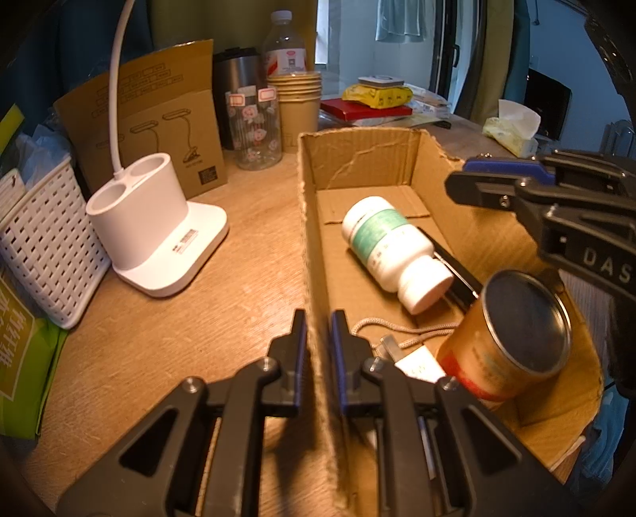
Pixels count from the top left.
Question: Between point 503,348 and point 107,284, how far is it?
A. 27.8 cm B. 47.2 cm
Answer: A. 27.8 cm

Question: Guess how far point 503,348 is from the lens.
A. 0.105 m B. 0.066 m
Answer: B. 0.066 m

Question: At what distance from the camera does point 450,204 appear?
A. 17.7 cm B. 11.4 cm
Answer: A. 17.7 cm

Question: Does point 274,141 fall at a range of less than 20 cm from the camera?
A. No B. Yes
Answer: A. No

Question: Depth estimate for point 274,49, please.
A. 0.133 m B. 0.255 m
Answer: B. 0.255 m

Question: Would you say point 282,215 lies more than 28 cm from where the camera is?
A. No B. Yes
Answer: A. No

